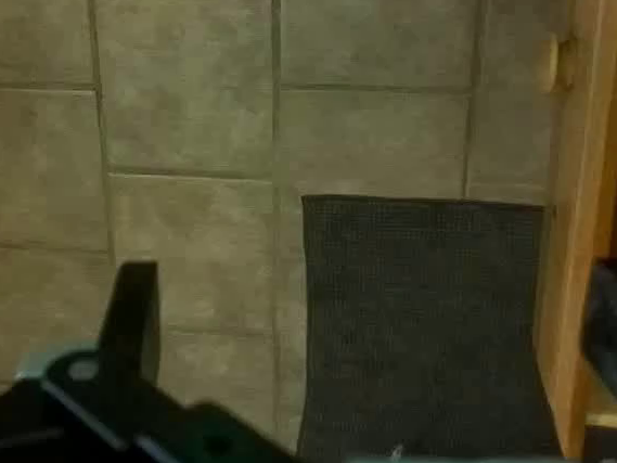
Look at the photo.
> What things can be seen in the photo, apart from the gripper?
A dark mat, floor tiles, and wooden furniture with a knob
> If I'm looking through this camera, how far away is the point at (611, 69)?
Approximately 0.47 m
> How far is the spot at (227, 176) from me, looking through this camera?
Approximately 1.43 m
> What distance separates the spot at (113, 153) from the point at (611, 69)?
Approximately 1.11 m
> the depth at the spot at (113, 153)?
Approximately 1.45 m
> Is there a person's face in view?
No
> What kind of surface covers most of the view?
A tiled floor
